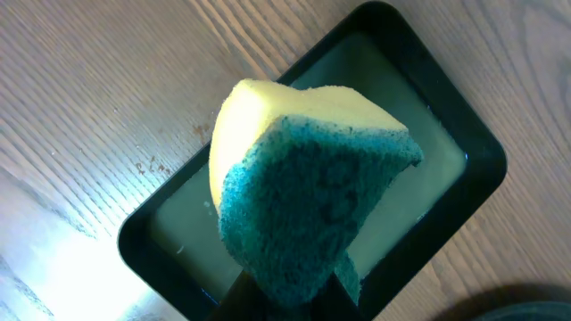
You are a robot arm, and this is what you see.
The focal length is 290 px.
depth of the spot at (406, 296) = 277 mm
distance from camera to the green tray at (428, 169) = 269 mm
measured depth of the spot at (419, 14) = 265 mm
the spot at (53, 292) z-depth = 227 mm
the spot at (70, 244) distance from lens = 227 mm
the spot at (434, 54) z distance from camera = 269 mm
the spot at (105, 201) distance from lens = 229 mm
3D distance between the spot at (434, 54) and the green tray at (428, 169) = 108 mm
